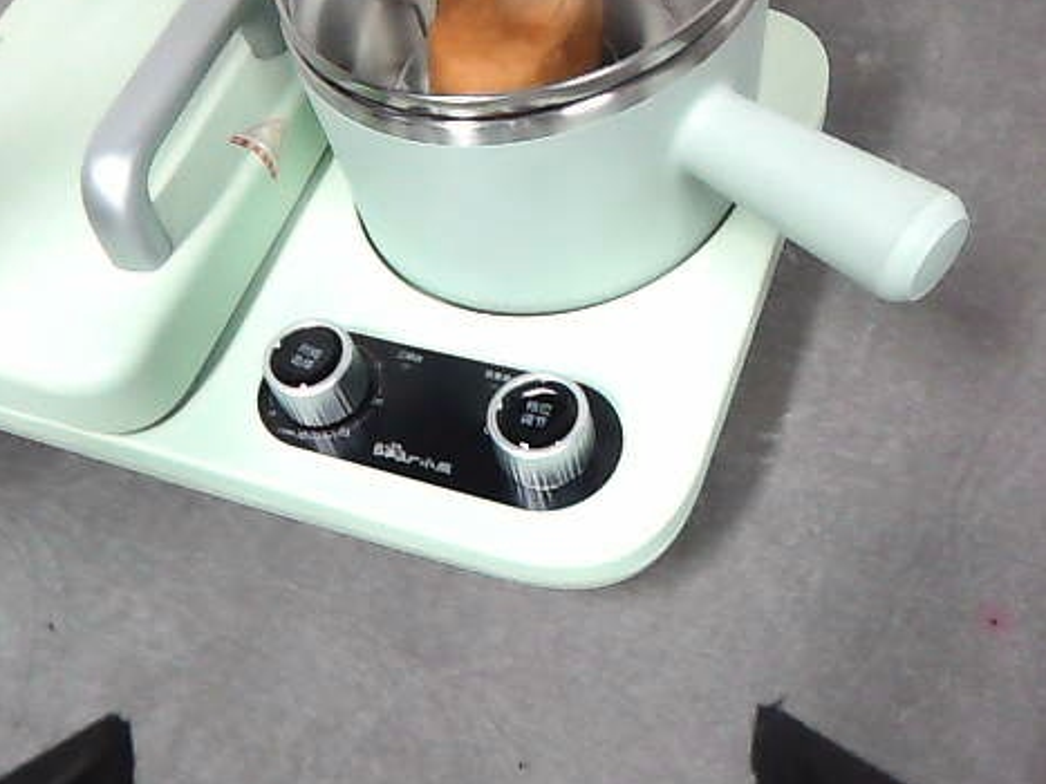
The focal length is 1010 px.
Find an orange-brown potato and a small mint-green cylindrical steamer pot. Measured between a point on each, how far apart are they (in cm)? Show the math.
Orange-brown potato: pixel (516, 30), depth ~ 31.5 cm
Small mint-green cylindrical steamer pot: pixel (549, 198), depth ~ 31.0 cm
Difference across the image ~ 5.4 cm
Depth difference = 31.5 - 31.0 = 0.5 cm
Total distance = sqrt(difference across the image**2 + depth difference**2) = sqrt(5.4**2 + 0.5**2) = 5.4 cm
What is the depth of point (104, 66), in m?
0.430
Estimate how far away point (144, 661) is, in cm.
39.5
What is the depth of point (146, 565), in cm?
41.6
